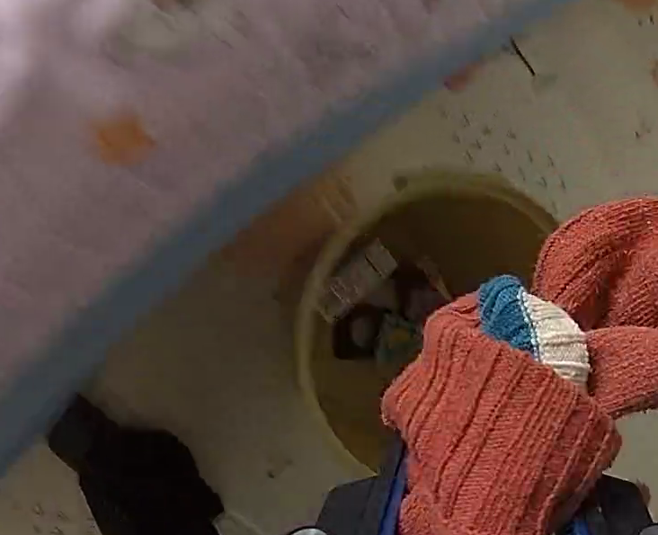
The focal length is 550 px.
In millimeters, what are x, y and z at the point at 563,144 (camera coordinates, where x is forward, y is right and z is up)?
(768, 345, 192)

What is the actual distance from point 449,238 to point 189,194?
49.5cm

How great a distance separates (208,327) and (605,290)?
1.981 ft

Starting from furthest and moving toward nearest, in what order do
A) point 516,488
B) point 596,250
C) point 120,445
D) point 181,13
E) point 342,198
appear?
point 342,198 → point 120,445 → point 181,13 → point 596,250 → point 516,488

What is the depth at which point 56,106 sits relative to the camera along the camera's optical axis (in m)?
0.142

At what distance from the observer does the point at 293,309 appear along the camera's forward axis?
0.685m

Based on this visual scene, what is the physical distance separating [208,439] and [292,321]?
183 mm

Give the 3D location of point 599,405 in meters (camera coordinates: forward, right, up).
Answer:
(0.075, 0.040, -0.021)

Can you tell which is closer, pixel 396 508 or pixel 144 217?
pixel 396 508

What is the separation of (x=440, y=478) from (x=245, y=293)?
0.604m

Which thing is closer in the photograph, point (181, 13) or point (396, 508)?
point (396, 508)

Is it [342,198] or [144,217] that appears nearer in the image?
[144,217]

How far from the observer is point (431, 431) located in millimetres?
83

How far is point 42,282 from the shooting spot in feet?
0.533

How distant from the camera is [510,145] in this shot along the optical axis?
74.8 centimetres

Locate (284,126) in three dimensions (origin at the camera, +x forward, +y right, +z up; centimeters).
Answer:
(19.5, -1.8, 5.0)

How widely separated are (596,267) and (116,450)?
617 mm

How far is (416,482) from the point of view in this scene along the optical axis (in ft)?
0.274

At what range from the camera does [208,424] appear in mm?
661

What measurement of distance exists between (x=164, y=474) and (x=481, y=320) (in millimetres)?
590

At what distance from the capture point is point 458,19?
8.15 inches

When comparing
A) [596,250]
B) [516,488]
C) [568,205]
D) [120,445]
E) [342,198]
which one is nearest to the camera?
[516,488]

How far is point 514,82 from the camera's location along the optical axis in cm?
74.7
